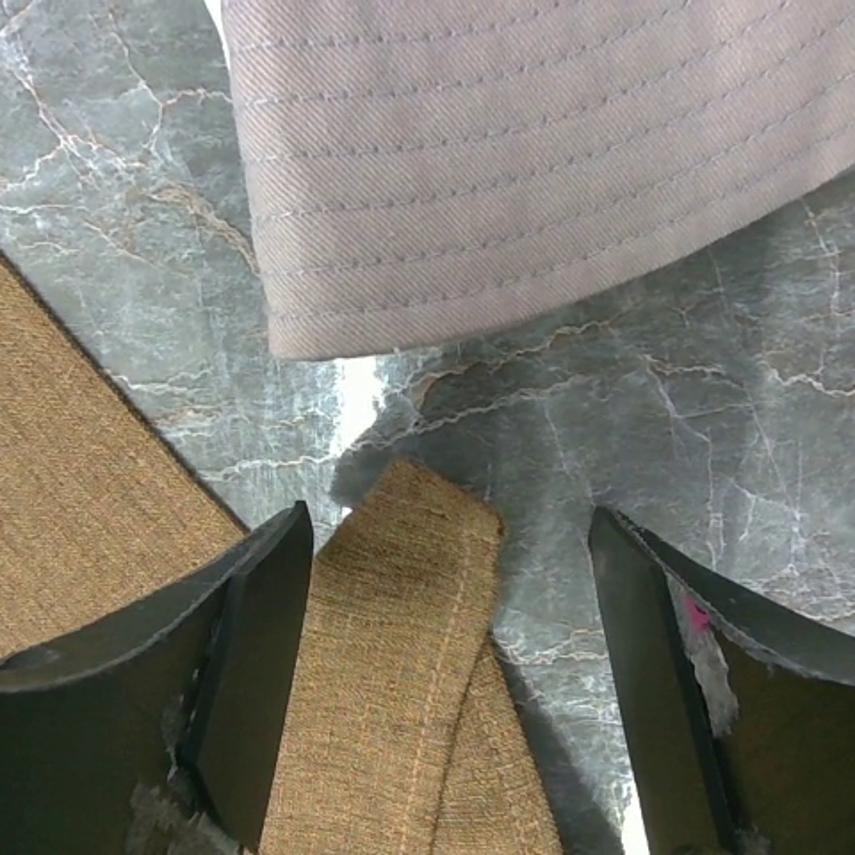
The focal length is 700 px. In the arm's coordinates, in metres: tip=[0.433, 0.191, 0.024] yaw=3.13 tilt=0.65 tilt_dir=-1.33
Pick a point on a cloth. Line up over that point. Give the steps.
Cloth: at (45, 512)
Spot straight below the gripper: (457, 513)
Error right in the image ≈ -0.109 m
Error up in the image ≈ -0.007 m
Image right, in the arm's axes = (cos(yaw), sin(yaw)) = (cos(3.13), sin(3.13)) = (-1.000, 0.012)
Image up, in the arm's axes = (-sin(yaw), cos(yaw)) = (-0.012, -1.000)
Move = error right × image right + error up × image up = -0.109 × (-1.000, 0.012) + (-0.007) × (-0.012, -1.000) = (0.109, 0.006) m
Goal = tip + move = (0.433, 0.191) + (0.109, 0.006) = (0.542, 0.197) m
Distance to move = √(0.109² + 0.006²) = 0.109 m
Lined up before the move (within 0.02 m)? 0.109 ≥ 0.02, so no
